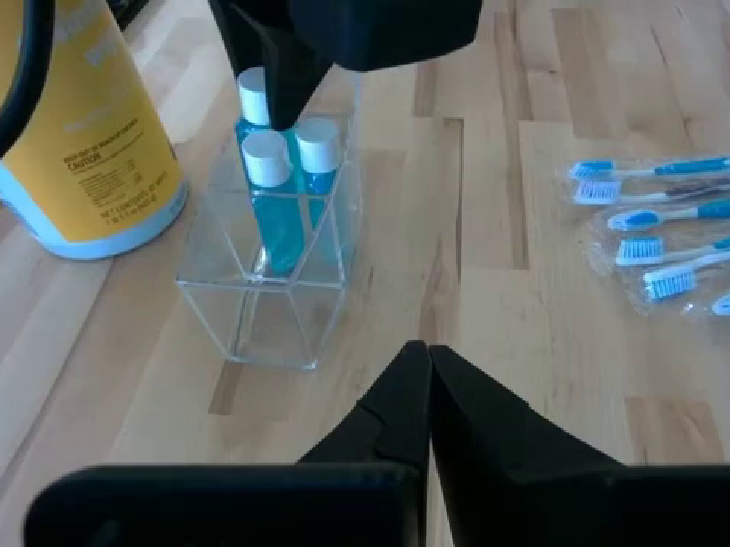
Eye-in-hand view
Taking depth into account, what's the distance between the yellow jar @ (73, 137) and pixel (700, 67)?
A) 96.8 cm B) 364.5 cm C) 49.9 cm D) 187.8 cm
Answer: C
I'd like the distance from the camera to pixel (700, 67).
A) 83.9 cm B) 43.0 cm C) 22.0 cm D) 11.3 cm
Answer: B
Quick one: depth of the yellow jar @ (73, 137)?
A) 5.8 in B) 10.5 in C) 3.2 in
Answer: B
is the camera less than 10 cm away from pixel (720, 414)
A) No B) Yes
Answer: A
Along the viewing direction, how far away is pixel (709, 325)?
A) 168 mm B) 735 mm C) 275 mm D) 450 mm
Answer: C
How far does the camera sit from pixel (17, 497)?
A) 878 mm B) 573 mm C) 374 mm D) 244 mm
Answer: D
